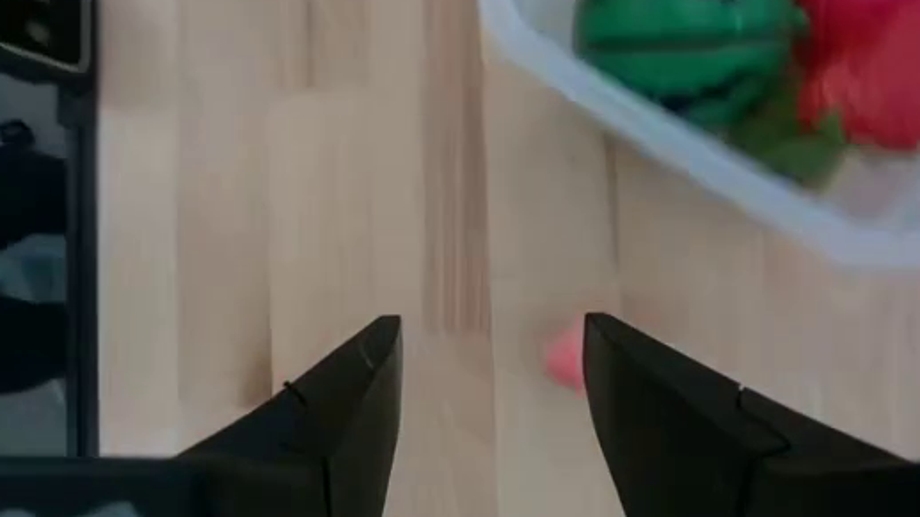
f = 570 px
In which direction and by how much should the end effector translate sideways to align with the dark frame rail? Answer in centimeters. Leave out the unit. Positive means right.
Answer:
-16.8
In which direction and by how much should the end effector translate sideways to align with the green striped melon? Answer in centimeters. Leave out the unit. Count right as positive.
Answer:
5.2
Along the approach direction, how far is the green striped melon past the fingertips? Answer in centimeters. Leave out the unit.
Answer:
5.6
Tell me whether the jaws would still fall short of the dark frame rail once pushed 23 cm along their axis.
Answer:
no
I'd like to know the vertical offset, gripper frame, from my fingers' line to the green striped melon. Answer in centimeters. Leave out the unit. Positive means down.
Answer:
-5.8
